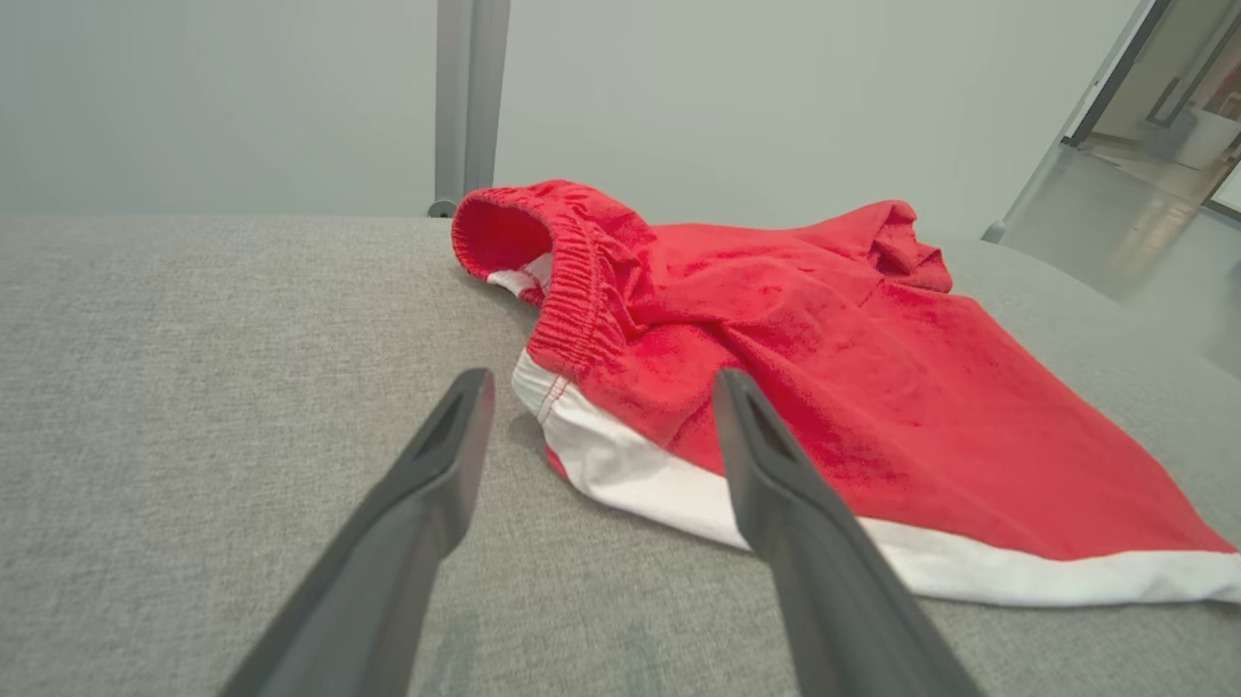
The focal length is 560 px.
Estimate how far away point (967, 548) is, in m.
0.19
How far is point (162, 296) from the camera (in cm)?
22.6
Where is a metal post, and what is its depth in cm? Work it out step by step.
Location: (469, 77)
Endpoints: (435, 88), (501, 91)
Span in pixels = sqrt((501 - 435)^2 + (91 - 88)^2) = 66 px
Actual span ≈ 7.1 cm
Distance = focal length * actual span / span in pixels = 560 * 7.1 / 66 = 60.2 cm
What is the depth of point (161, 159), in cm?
52.9
